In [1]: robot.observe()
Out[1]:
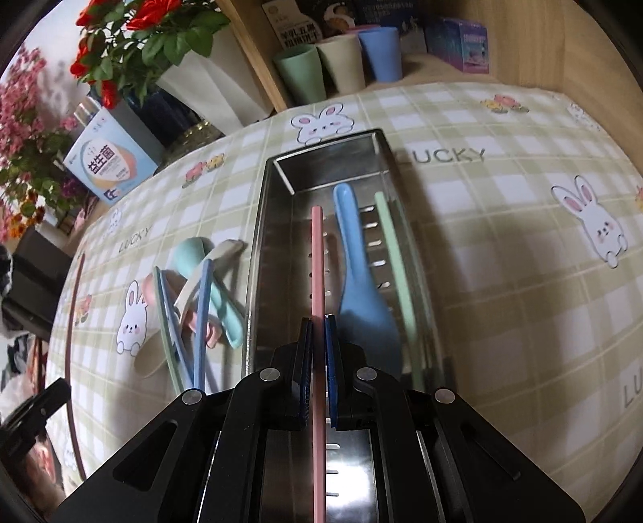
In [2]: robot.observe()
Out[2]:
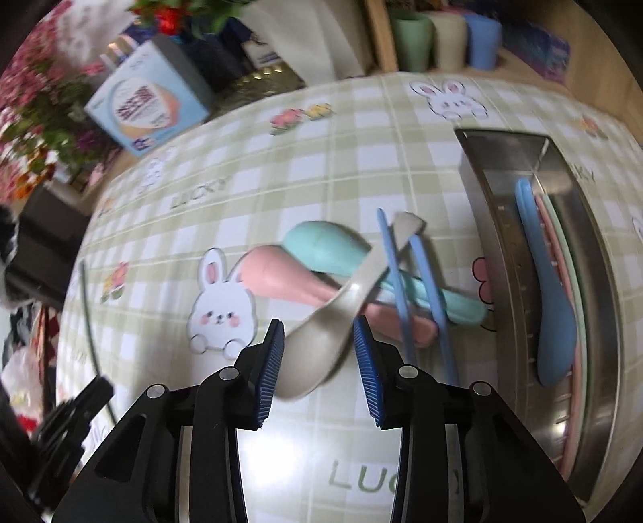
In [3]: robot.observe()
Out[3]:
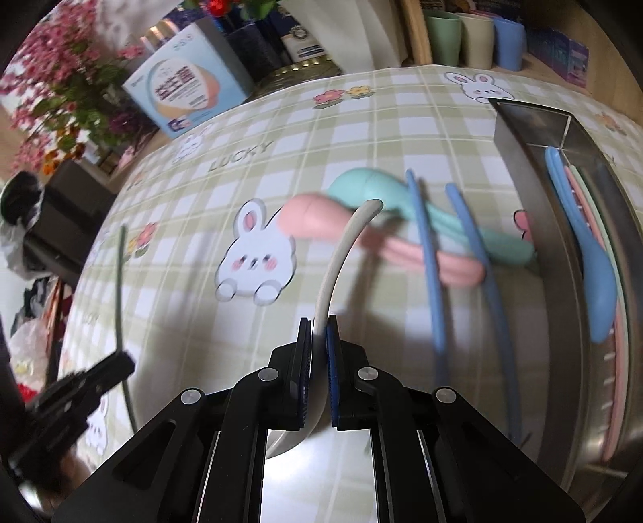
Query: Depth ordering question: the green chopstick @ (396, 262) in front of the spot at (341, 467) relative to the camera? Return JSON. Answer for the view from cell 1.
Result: {"answer": false}
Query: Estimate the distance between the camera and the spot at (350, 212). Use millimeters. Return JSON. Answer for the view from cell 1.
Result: {"answer_mm": 173}
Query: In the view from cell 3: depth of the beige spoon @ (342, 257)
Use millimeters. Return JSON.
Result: {"answer_mm": 114}
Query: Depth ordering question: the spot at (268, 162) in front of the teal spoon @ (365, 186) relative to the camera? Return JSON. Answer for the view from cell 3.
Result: {"answer": false}
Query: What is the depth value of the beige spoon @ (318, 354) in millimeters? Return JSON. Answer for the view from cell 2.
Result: {"answer_mm": 138}
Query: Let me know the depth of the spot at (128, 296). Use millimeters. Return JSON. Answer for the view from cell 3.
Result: {"answer_mm": 234}
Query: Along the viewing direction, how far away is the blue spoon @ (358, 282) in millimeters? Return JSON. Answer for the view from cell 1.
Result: {"answer_mm": 144}
